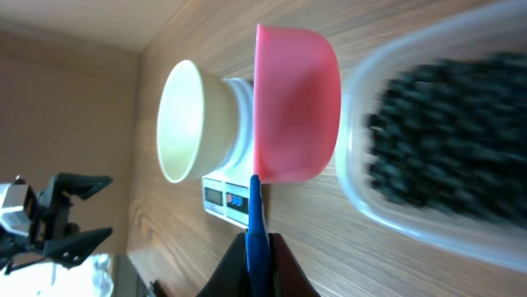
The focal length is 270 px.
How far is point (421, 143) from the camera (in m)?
0.163
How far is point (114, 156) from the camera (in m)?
1.022
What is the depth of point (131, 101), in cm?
104.8
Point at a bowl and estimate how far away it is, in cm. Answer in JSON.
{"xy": [185, 120], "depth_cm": 44.5}
